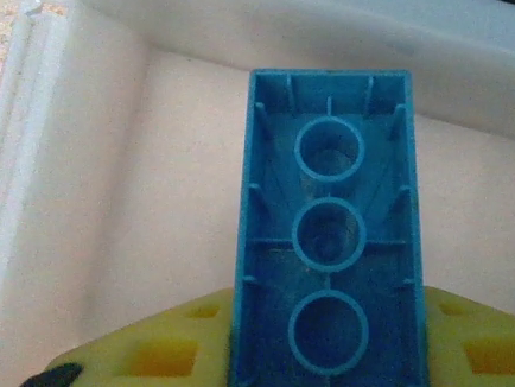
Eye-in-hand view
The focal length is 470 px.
The left-right offset of the white container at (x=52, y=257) with respect to the end effector is 0.072 m to the left.
Along the gripper's pointing direction, the white container lies ahead of the fingertips by 0.026 m.
Straight-line range from the fingertips to the blue lego brick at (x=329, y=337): 0.017 m.
